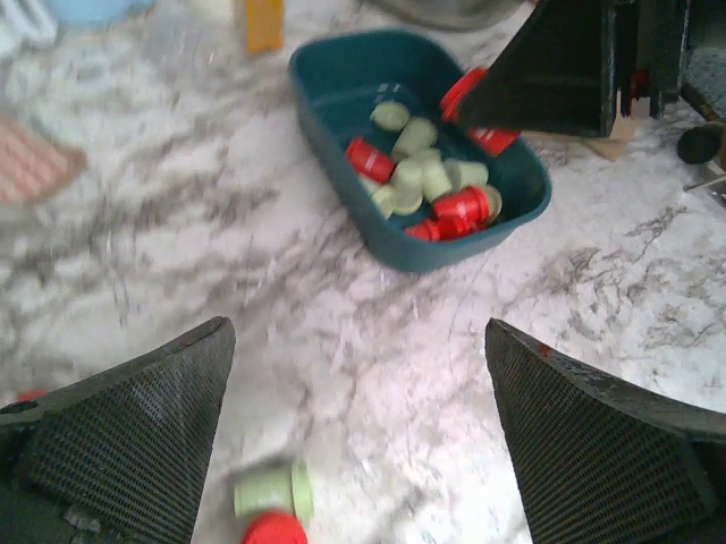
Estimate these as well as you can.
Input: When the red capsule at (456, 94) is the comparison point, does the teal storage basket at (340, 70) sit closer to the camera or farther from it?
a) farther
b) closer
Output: a
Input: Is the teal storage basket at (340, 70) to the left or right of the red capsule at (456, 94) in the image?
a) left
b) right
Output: a
